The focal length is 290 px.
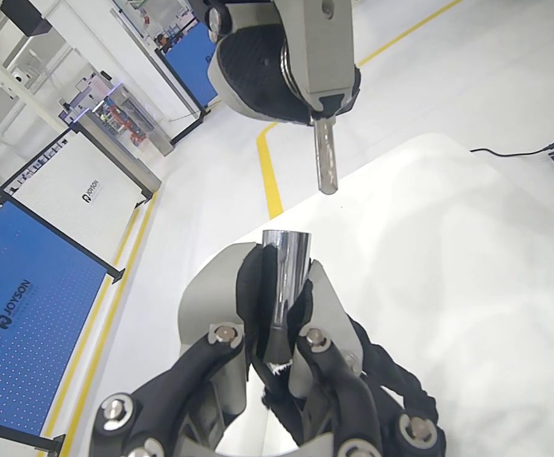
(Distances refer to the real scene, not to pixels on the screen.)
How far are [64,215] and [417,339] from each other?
3000mm

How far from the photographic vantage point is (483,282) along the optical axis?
1.155ft

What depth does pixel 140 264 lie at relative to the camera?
2.57 metres

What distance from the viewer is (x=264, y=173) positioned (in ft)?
7.85

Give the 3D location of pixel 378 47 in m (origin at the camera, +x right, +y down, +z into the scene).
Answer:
(0.912, -1.628, 2.863)

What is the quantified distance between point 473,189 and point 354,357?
0.46m

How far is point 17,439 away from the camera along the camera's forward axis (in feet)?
4.40

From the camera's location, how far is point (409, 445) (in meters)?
0.06

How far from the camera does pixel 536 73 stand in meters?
1.51

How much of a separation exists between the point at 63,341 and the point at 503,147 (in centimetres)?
284.4

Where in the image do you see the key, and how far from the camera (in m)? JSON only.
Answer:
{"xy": [326, 155], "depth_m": 0.114}

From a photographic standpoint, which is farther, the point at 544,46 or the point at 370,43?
the point at 370,43

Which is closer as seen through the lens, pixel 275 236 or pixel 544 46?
pixel 275 236

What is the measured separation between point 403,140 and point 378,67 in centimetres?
117.7

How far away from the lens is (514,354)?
28.6 cm

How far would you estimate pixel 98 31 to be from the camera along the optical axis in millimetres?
3964

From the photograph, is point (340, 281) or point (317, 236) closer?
point (340, 281)

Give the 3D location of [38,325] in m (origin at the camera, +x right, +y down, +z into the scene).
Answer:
(-1.666, 0.657, 1.799)

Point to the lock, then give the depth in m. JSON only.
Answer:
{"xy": [286, 267], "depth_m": 0.103}
